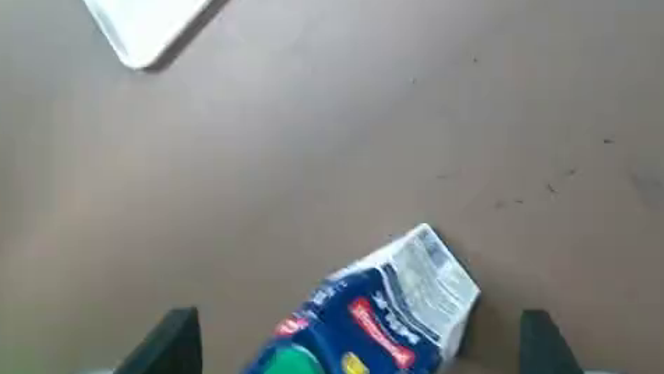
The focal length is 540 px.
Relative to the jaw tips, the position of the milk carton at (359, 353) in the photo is lower.
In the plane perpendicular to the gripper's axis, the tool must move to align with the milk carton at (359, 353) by 10 mm left and 78 mm down.
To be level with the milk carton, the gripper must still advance 115 mm.
